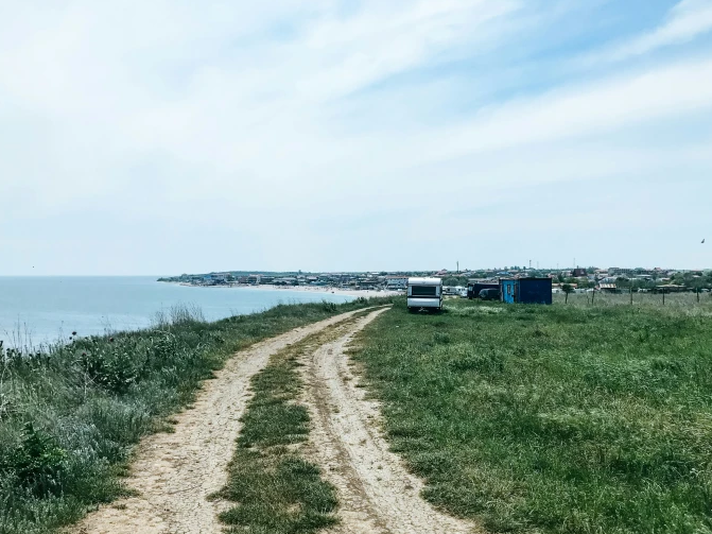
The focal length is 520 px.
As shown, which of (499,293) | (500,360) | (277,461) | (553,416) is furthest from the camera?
(499,293)

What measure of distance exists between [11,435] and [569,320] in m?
27.4

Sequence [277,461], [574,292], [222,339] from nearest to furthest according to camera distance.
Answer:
[277,461]
[222,339]
[574,292]

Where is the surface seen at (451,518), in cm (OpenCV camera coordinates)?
(104, 276, 567)

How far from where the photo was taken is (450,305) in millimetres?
43643

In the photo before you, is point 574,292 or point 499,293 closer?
point 499,293

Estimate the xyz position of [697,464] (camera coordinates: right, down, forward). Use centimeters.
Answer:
(450, 260, 684)

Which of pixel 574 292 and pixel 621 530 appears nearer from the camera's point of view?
pixel 621 530

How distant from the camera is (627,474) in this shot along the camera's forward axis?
22.1 feet

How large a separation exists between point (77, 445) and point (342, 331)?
17.1m

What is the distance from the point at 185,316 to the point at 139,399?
18.8 metres

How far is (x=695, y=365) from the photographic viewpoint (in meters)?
13.0

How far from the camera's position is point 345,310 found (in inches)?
1564

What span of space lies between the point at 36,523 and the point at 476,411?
278 inches

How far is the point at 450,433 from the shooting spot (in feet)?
27.6

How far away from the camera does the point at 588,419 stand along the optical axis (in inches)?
340

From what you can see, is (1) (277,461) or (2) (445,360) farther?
(2) (445,360)

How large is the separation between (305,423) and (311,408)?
1.08 m

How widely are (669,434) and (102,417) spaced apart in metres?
9.27

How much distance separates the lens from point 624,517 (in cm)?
540

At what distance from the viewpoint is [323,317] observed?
3244cm

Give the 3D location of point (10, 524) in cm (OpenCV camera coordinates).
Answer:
(-344, 256, 512)

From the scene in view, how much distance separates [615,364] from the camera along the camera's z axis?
13.4 metres
